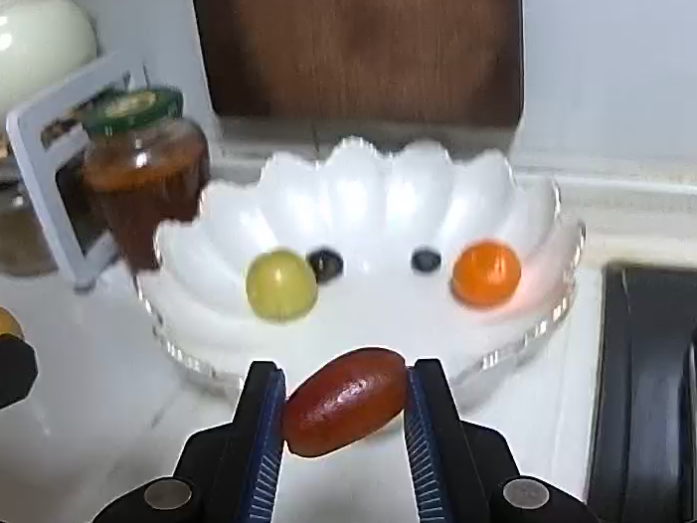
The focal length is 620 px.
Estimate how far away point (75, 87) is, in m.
0.461
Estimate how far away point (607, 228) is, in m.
0.461
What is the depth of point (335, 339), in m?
0.392
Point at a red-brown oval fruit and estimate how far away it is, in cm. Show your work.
Position in the image: (360, 388)
Opposite edges: (326, 364), (362, 437)
Size in the image = sqrt((362 - 326)^2 + (437 - 364)^2) = 81 px
True size ≈ 1.7 cm
Depth = focal length * true size / size in the image = 620 * 1.7 / 81 = 13.0 cm
